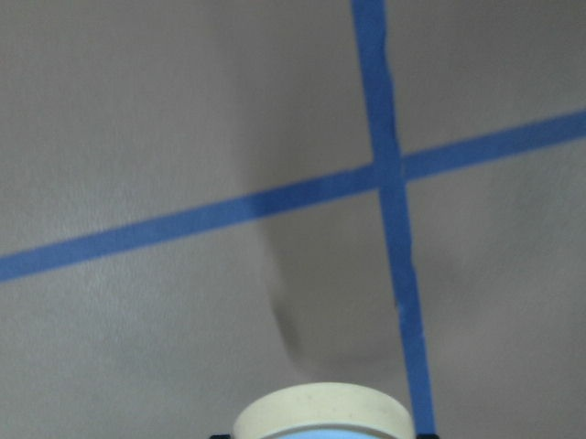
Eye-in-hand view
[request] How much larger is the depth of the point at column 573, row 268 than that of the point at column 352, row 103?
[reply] 28 mm
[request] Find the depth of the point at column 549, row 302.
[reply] 183 mm
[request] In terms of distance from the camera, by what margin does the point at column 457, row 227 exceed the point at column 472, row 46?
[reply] 23 mm
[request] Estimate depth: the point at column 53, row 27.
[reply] 136 mm
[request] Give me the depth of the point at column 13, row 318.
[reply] 182 mm
